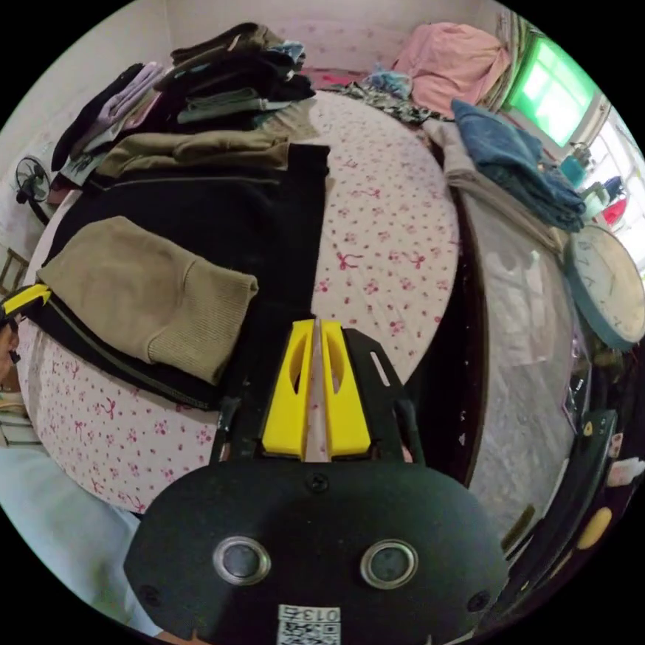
the spot at (485, 432) depth from viewpoint ... 0.149 m
farther from lens, the spot at (361, 226) or the spot at (352, 162) ... the spot at (352, 162)
camera depth of the spot at (256, 189) ... 0.226 m
greater camera distance (the spot at (406, 239), the spot at (194, 304)) ... the spot at (406, 239)
line length the spot at (361, 226) to the spot at (352, 162) ... 0.151 m
the spot at (483, 230) depth from viewpoint ... 0.223 m
